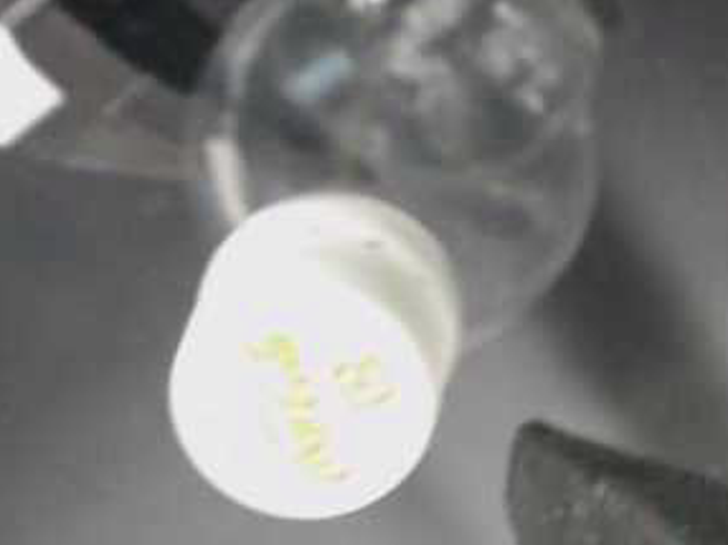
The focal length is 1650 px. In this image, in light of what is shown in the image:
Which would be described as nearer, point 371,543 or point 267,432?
point 267,432

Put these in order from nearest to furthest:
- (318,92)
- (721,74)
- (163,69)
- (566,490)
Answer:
(566,490), (318,92), (163,69), (721,74)

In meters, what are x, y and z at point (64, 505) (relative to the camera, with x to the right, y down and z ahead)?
(-0.083, 0.064, 0.448)

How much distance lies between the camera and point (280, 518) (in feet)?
1.43

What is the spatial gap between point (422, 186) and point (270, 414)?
0.208 ft

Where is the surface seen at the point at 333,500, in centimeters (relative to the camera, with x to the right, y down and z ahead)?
(-0.4, 2.7, 19.6)

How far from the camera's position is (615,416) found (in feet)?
1.33

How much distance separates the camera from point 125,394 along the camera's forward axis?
1.414ft

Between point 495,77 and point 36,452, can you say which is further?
point 36,452

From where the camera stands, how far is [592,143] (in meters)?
0.27

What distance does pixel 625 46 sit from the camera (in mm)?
372

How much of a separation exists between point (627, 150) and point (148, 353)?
13.2 centimetres

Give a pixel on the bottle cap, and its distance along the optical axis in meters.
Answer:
[318, 394], 0.191 meters

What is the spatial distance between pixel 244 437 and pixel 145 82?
0.12 meters

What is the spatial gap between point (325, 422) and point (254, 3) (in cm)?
9.6

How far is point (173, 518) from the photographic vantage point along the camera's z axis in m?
0.44

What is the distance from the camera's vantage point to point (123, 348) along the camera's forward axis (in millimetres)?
426

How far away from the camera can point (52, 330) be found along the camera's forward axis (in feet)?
1.41
